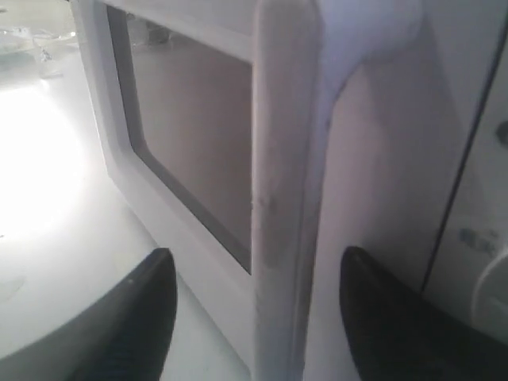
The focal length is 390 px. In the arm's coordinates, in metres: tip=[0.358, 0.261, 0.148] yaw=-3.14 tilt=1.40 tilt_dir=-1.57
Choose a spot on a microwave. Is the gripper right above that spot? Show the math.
Microwave: at (279, 134)
Going straight down, the gripper lands at: (258, 281)
Error right in the image ~ 0.002 m
Error up in the image ~ -0.009 m (measured parallel to the ground, though from here the point appears above the landing spot)
Image right, in the arm's axes = (cos(yaw), sin(yaw)) = (cos(-3.14), sin(-3.14)) = (-1.000, -0.002)
Image up, in the arm's axes = (-sin(yaw), cos(yaw)) = (0.002, -1.000)
Move = error right * image right + error up * image up = 0.002 * (-1.000, -0.002) + (-0.009) * (0.002, -1.000) = (-0.002, 0.009) m
Target = tip + move = (0.358, 0.261) + (-0.002, 0.009) = (0.356, 0.270) m
Length of the move = sqrt((-0.002)**2 + 0.009**2) = 0.009 m
Lined up (within 0.02 m)? 0.009 < 0.02, so yes
